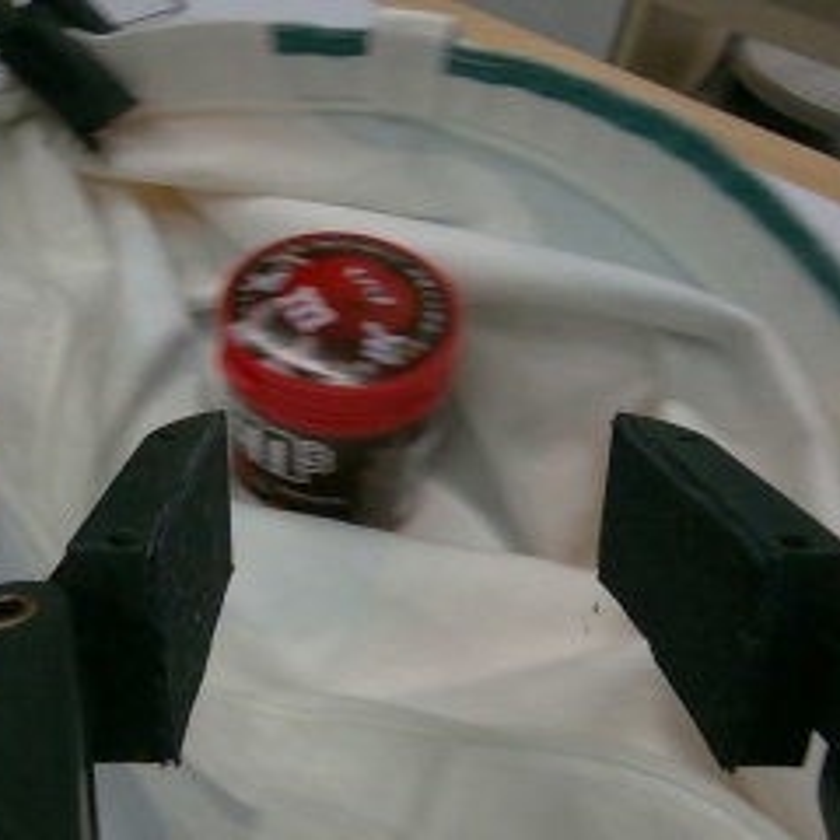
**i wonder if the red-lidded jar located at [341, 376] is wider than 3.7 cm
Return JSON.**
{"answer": true}

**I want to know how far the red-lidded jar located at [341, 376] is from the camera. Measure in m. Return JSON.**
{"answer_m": 0.182}

